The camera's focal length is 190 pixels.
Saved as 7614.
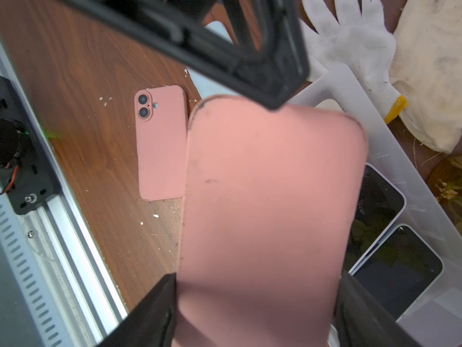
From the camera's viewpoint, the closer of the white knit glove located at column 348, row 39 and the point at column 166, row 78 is the white knit glove located at column 348, row 39.
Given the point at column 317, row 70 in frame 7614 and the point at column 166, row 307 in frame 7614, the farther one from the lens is the point at column 317, row 70 in frame 7614.
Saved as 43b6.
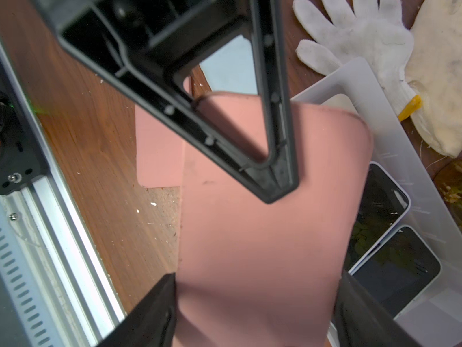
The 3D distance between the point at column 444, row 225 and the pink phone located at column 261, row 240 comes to 26 centimeters.
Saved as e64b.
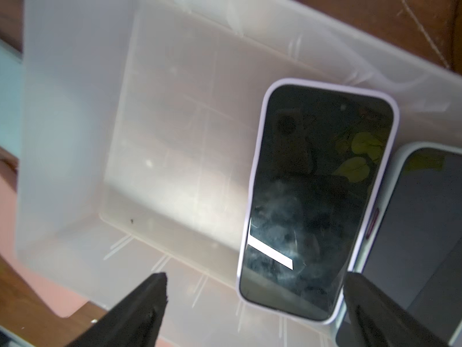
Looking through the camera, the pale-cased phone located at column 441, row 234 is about 11 centimeters away.
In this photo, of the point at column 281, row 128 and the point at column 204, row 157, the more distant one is the point at column 204, row 157.
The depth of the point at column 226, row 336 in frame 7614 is 9 centimeters.
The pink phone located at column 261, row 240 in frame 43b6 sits 9 centimeters from the camera.
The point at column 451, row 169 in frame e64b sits 10 centimeters from the camera.
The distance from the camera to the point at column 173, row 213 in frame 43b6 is 27 centimeters.
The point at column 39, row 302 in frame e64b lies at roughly 22 centimeters from the camera.
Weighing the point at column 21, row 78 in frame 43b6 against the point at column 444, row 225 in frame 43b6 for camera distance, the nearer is the point at column 444, row 225 in frame 43b6.
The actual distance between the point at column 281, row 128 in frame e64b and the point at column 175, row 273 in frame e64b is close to 14 centimeters.
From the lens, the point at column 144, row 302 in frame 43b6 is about 8 centimeters away.
